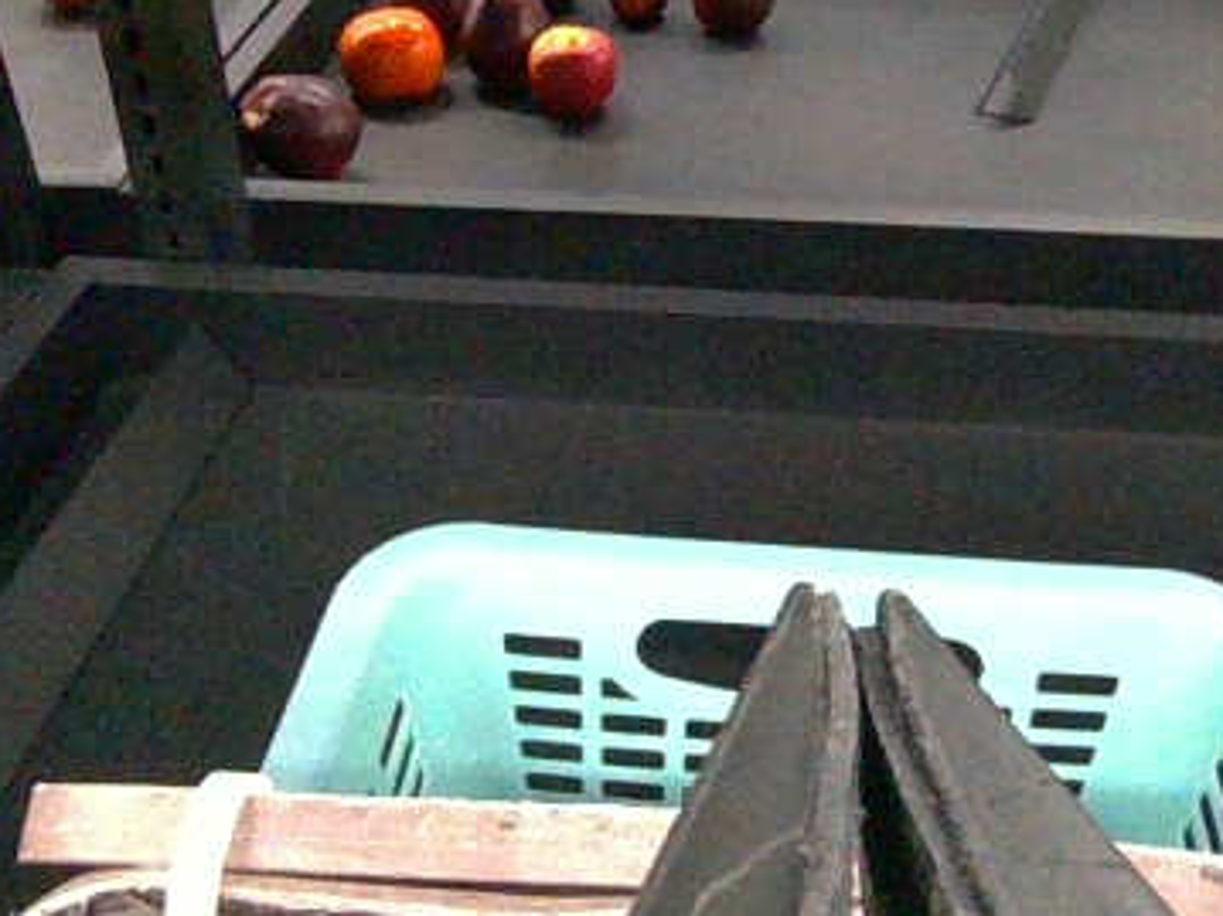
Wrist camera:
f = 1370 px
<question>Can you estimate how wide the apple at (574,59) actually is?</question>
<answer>roughly 2.9 inches</answer>
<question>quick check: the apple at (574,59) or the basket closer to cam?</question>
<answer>the basket</answer>
